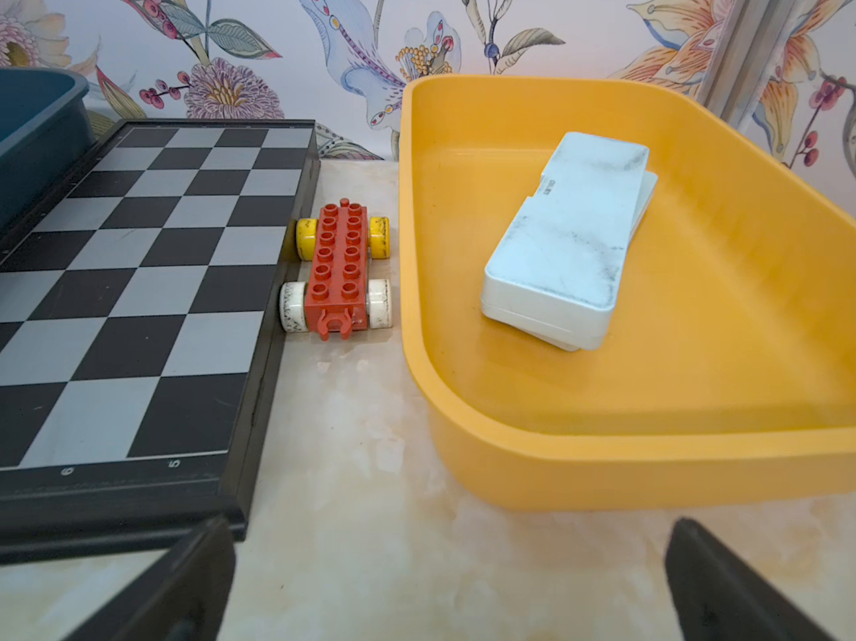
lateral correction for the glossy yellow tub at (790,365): Right
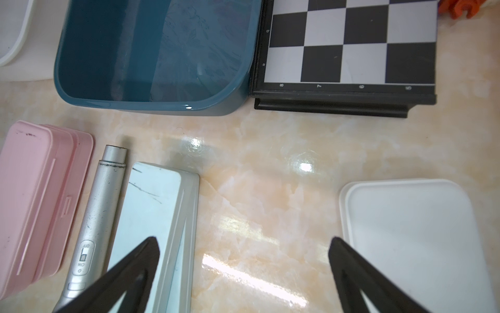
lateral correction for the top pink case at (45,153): Left
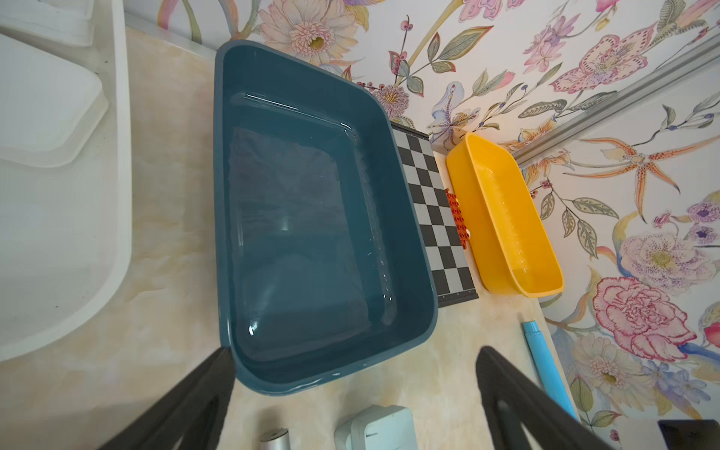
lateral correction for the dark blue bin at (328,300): Left
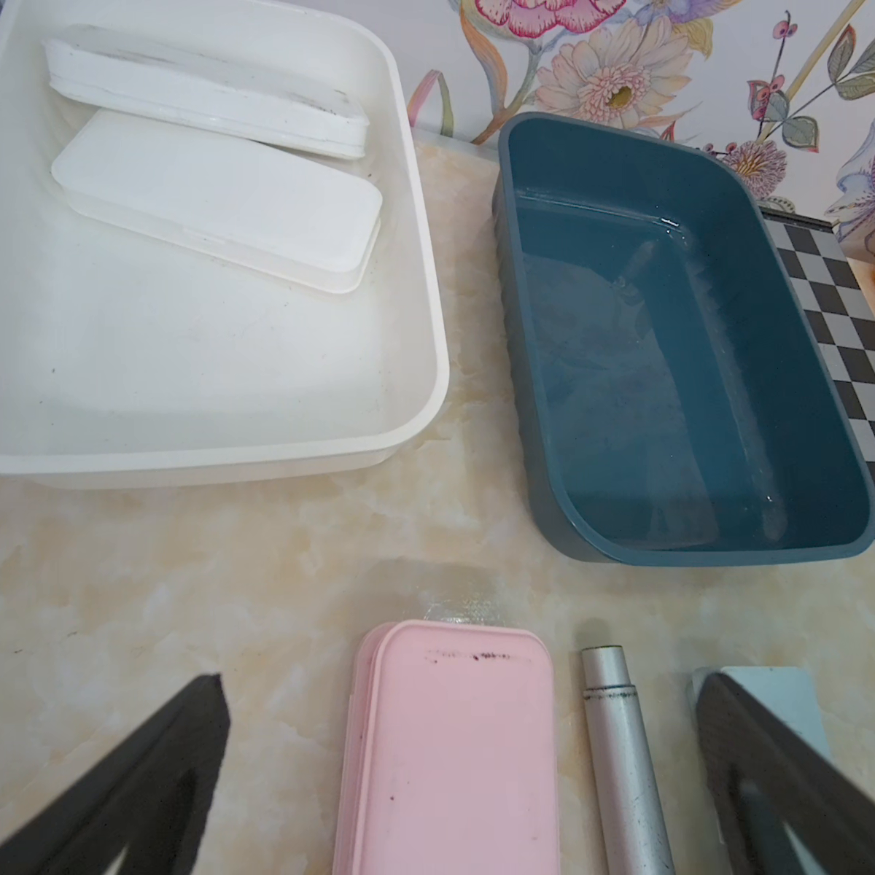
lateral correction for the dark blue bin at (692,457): Right
